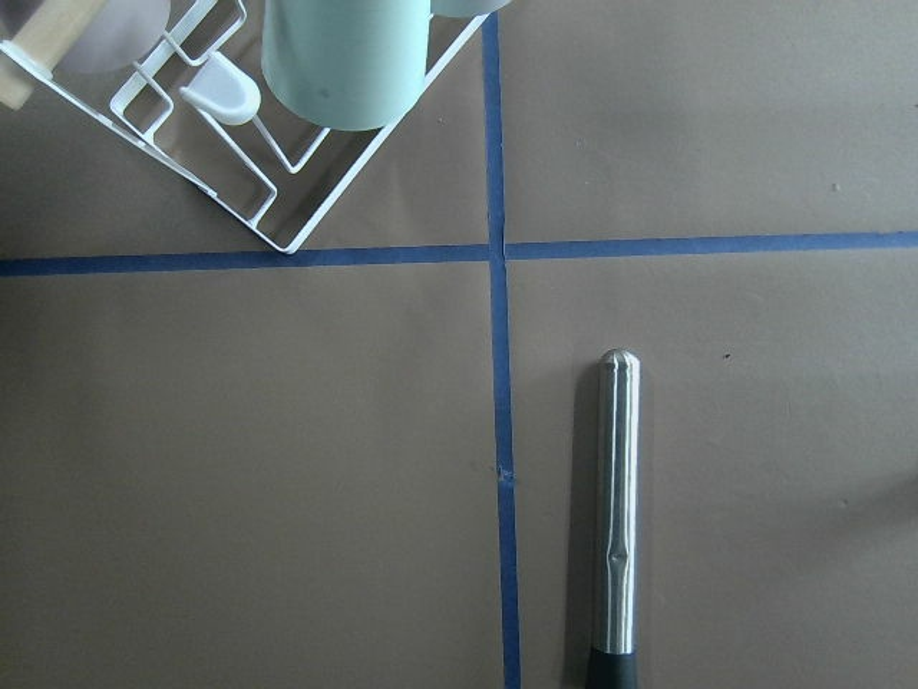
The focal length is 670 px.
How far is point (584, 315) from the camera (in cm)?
39.8
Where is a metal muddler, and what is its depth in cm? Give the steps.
Position in the image: (613, 668)
Endpoints: (597, 519), (636, 519)
Apparent size = 636 - 597 = 39 px
Actual size ≈ 2.2 cm
Depth = focal length × actual size / apparent size = 670 × 2.2 / 39 = 37.8 cm
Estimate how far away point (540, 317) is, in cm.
39.7
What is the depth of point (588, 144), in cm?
39.7
